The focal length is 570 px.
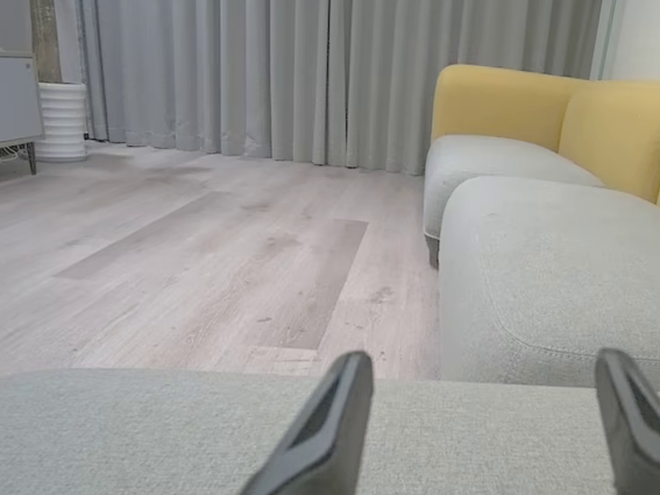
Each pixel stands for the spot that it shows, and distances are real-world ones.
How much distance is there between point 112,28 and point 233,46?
2.132 feet

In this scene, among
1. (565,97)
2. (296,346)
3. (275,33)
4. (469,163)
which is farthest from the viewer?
(275,33)

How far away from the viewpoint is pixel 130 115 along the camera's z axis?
377.2 centimetres

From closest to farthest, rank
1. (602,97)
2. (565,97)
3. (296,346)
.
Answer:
(296,346) → (602,97) → (565,97)

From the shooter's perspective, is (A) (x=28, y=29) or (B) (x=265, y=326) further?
(A) (x=28, y=29)

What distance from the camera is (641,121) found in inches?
64.17

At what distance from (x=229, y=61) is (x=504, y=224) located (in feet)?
9.631

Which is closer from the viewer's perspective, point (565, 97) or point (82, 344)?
point (82, 344)

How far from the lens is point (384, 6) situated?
3.424 meters

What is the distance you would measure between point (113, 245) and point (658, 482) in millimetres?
1983

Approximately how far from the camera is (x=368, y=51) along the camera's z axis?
137.63 inches

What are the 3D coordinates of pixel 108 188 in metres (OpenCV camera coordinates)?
(-0.877, -0.229, 2.676)

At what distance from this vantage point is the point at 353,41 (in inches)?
137.66

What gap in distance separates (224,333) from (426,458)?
42.32 inches

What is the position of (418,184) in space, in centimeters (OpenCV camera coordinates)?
(48.6, -34.6, 317.8)

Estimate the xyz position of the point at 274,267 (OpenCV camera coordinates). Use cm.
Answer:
(-15.5, 6.2, 178.0)

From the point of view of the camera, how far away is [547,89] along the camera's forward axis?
2.574 meters

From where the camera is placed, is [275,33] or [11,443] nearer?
[11,443]

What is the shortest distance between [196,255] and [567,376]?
1459 mm

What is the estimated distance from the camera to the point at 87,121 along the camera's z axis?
149.94 inches

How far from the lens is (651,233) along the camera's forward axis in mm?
915

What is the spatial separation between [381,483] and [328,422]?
0.228 meters

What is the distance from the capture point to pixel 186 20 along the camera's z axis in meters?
3.595
